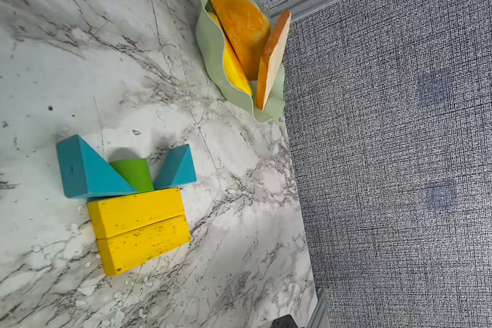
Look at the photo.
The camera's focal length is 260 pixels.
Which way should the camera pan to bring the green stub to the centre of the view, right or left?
Left.
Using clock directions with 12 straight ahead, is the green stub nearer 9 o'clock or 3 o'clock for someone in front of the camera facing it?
3 o'clock.
